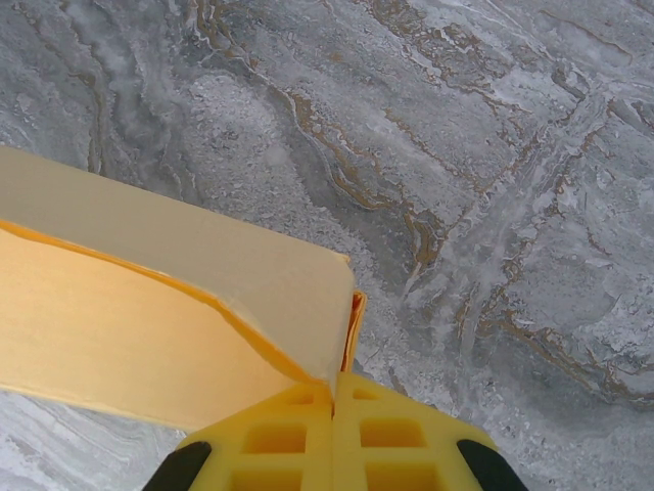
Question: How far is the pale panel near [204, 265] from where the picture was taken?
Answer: 8.6 centimeters

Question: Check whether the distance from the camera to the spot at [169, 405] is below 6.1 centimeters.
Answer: no

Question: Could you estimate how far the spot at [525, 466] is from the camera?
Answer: 19.2 centimeters

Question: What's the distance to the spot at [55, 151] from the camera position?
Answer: 20.8 centimeters

